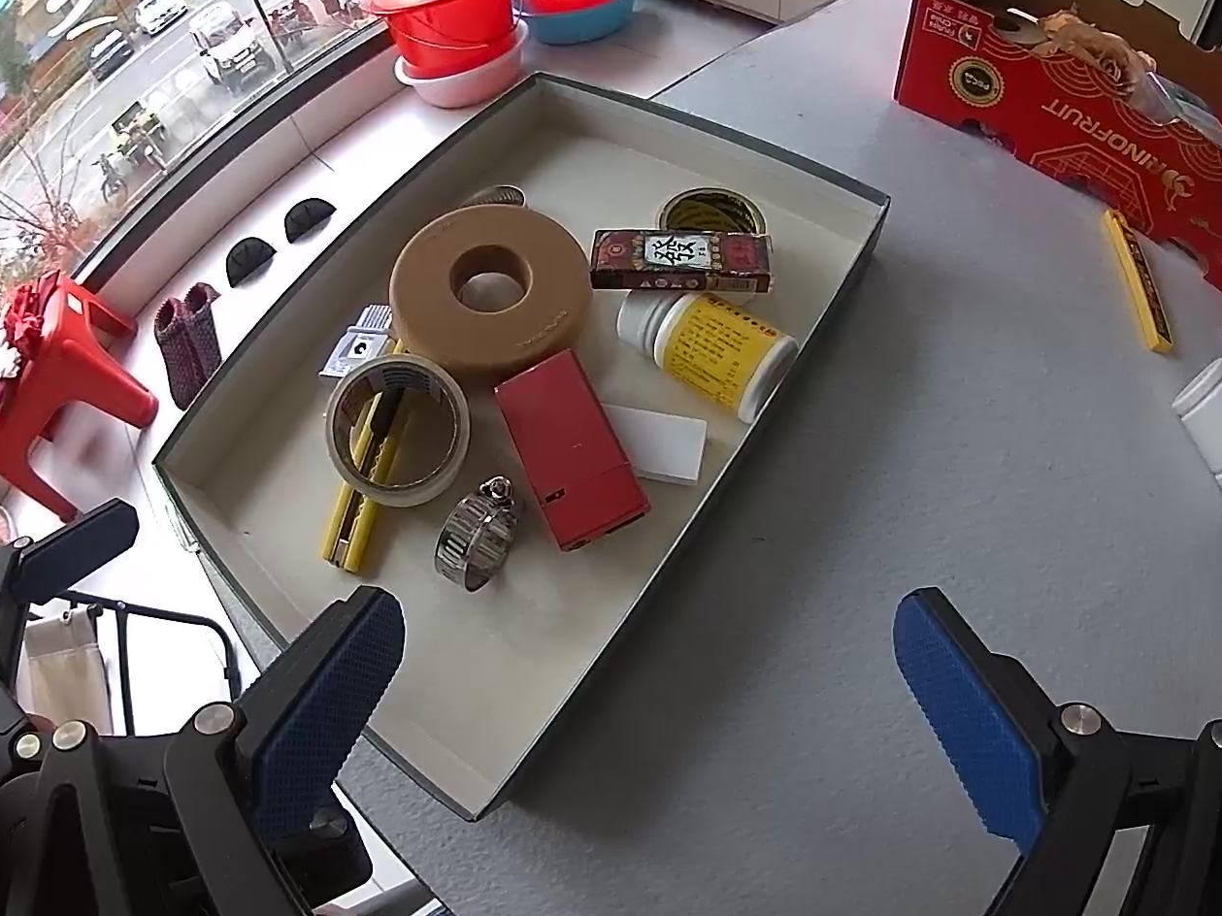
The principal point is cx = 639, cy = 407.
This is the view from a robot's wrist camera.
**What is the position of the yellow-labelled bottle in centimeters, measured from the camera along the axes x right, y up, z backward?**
(2.4, 2.4, -19.9)

